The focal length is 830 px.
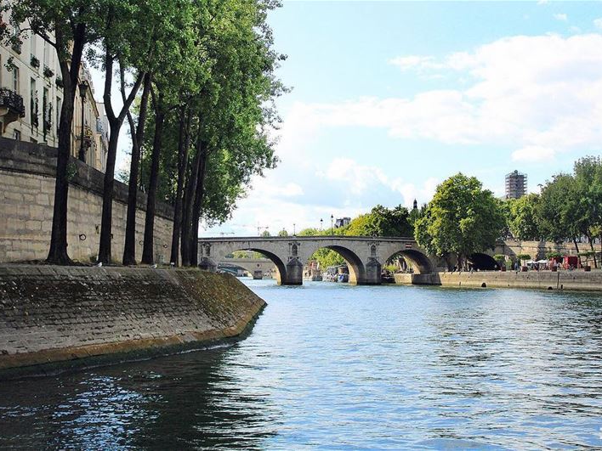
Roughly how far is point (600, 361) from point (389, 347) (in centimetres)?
730

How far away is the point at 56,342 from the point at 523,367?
12783 mm

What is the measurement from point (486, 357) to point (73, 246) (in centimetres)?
1670

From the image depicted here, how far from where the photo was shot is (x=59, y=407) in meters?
16.1

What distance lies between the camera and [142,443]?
44.2 feet

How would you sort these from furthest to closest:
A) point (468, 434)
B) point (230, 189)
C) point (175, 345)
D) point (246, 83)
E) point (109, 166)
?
point (230, 189)
point (246, 83)
point (109, 166)
point (175, 345)
point (468, 434)

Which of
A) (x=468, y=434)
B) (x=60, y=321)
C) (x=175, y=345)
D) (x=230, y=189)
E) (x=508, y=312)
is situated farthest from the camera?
(x=230, y=189)

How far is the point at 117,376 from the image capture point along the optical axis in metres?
20.1

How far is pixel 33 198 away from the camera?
2916 centimetres

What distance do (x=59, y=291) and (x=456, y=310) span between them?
118 feet

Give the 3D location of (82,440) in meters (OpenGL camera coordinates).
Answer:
(-3.57, -3.50, -13.55)

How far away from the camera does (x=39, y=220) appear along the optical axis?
96.7ft

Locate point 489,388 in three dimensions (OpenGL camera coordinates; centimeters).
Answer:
(444, -385, -1974)

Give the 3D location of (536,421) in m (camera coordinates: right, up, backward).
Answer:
(4.42, -3.69, -15.73)

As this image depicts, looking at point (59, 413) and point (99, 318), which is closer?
point (59, 413)

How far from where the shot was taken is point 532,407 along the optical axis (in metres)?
17.3

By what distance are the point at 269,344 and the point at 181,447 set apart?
54.8ft

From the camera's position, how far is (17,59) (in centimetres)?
4343

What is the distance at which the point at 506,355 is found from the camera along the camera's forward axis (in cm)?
2673

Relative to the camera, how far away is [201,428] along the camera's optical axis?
14801 mm

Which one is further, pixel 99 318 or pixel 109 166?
pixel 109 166

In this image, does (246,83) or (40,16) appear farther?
(246,83)

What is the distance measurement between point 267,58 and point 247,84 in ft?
13.1
